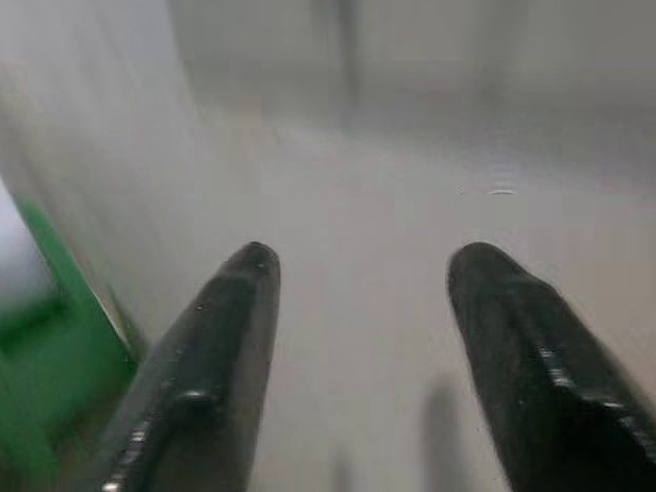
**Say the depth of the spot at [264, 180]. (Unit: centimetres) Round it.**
23 cm.

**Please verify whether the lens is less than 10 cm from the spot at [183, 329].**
Yes.

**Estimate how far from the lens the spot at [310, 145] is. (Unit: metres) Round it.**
0.19 m.

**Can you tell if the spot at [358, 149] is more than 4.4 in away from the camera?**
Yes.

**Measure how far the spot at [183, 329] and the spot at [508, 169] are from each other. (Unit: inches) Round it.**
4 in.

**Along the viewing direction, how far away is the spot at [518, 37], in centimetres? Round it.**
10 cm.

